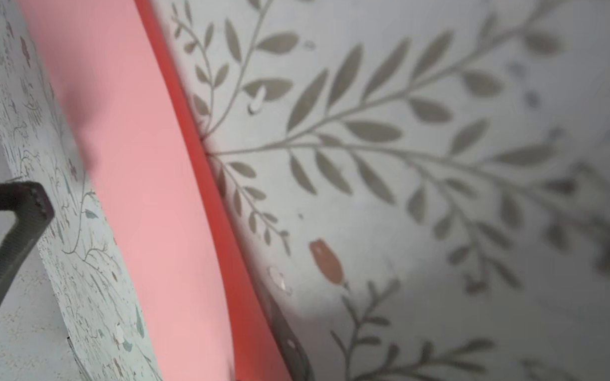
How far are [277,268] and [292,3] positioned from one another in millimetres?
53

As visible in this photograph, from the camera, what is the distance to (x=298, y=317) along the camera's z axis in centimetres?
8.1

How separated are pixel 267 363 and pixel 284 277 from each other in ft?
0.090

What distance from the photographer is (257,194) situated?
7.9 centimetres

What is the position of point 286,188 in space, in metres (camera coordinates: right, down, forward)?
(-0.005, 0.000, 0.072)

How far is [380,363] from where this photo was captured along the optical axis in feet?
0.226

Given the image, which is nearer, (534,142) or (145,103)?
(534,142)

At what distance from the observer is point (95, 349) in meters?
0.339

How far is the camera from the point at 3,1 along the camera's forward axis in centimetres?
19.4

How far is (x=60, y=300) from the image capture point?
0.456 m

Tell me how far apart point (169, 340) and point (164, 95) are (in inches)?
4.25

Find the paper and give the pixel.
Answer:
(137,171)

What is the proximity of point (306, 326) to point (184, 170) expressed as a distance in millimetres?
51

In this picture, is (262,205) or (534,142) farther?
(262,205)

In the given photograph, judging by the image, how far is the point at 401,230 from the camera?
59 mm

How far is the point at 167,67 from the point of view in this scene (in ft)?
0.282

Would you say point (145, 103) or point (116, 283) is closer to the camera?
point (145, 103)

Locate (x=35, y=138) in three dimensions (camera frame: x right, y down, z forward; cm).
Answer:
(-22.6, -4.2, 24.4)
